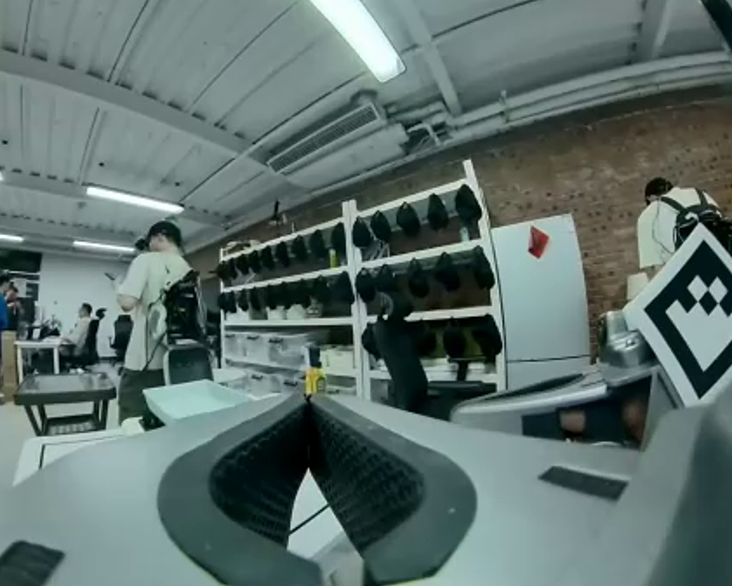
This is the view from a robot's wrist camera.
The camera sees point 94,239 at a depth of 11.3 ft.
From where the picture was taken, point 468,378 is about 6.3 ft away.
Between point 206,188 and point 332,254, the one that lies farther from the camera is point 206,188.
